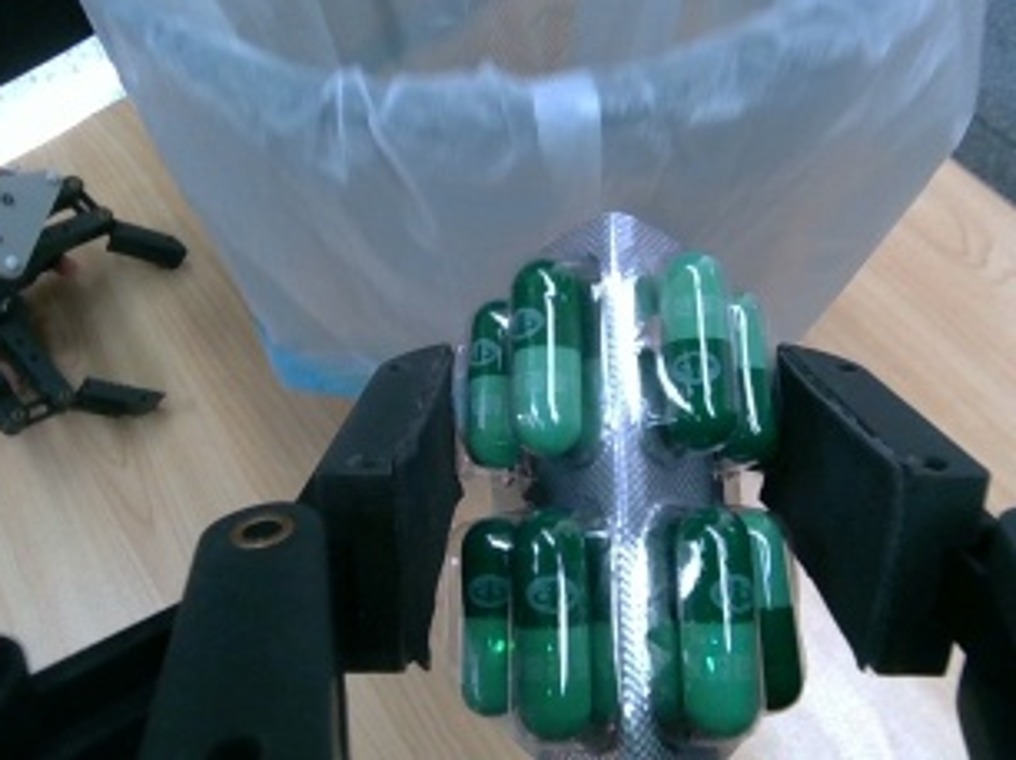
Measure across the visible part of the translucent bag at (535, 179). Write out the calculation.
Physical size ≈ 17.9 cm
Edge pixels: (174, 179), (931, 179)
Size in pixels = 931 − 174 = 757 px
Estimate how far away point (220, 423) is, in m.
0.40
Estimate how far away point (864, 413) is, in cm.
8.0
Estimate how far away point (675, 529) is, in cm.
8.0
